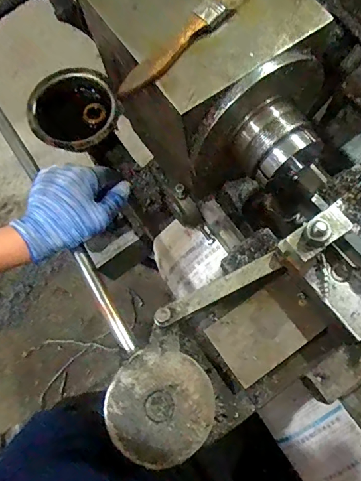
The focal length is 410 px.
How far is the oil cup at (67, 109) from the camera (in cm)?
61.9
